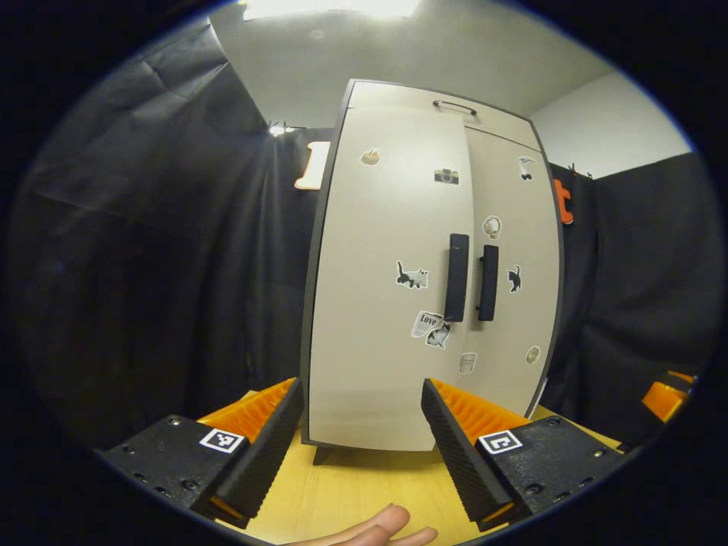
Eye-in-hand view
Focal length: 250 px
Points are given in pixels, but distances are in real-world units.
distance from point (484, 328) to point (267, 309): 761 mm
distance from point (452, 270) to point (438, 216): 106 mm
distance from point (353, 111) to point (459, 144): 242 mm
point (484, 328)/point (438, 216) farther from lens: point (484, 328)
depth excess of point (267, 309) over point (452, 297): 552 mm
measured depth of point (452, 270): 334 mm
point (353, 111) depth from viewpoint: 415 mm
